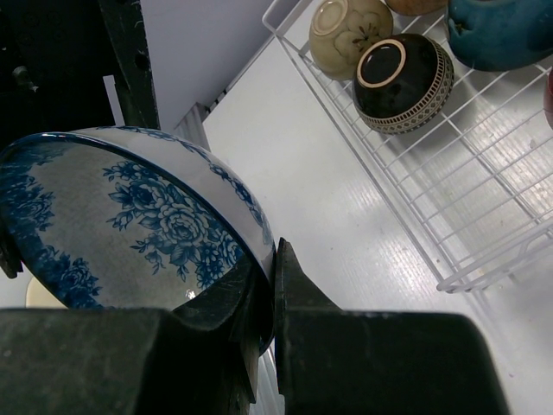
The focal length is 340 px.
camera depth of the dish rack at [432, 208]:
15.5 in
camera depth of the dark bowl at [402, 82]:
13.3 in
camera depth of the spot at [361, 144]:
18.7 in
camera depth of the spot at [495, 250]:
13.5 in
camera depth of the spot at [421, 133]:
16.5 in
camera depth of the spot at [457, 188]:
15.0 in
